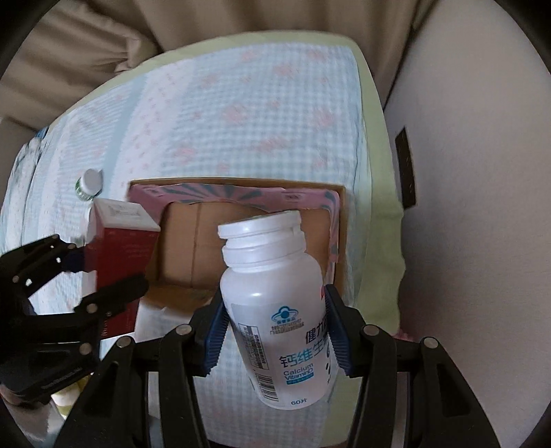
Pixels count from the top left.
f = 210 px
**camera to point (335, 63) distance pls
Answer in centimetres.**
roughly 32.4 centimetres

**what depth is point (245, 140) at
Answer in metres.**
roughly 0.334 metres

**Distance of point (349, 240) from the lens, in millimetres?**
roughly 301 millimetres

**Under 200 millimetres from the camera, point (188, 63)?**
no

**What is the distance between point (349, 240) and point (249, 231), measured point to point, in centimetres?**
roughly 24.7 centimetres

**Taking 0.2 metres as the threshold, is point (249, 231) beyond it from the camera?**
no

